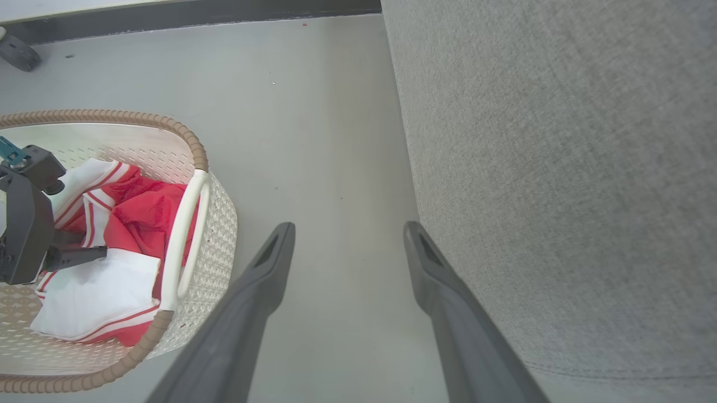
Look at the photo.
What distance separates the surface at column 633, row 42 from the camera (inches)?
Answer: About 3.2 in from the camera.
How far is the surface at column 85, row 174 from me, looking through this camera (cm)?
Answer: Approximately 27.0 cm.
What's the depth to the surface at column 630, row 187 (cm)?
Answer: Depth: 8.6 cm.
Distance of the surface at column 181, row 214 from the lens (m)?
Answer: I'd estimate 0.211 m.
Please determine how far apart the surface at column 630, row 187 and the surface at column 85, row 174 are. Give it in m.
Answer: Straight line: 0.417 m.
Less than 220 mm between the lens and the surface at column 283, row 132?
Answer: No.
